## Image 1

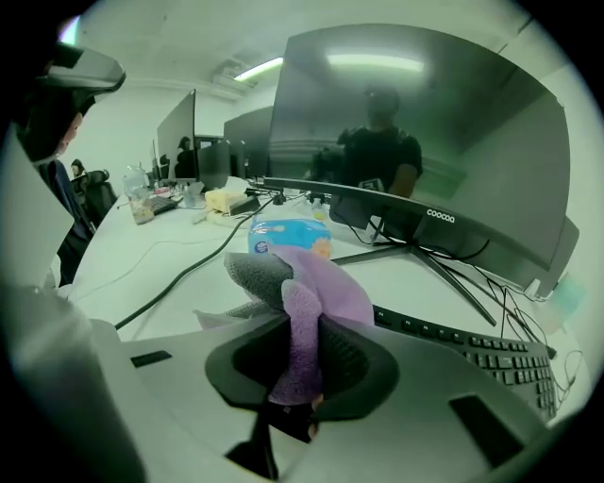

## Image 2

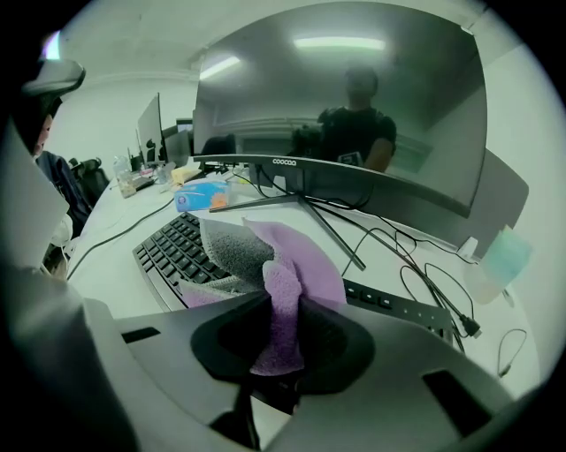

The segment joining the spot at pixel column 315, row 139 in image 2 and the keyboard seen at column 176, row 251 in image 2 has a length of 26.5 cm.
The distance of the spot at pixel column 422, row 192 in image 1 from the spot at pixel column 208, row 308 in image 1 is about 31.6 cm.
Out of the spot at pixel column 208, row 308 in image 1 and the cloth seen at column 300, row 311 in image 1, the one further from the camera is the spot at pixel column 208, row 308 in image 1.
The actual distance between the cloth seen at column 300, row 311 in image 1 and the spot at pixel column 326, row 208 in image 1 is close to 37.2 cm.
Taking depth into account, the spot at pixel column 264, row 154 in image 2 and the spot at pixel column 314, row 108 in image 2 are 11.6 cm apart.
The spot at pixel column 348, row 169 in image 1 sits 19.9 cm from the camera.
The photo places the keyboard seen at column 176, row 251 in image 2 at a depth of 15.9 cm.
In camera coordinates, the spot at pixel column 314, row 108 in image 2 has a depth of 16.5 cm.
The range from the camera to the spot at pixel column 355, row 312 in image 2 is 6.5 cm.
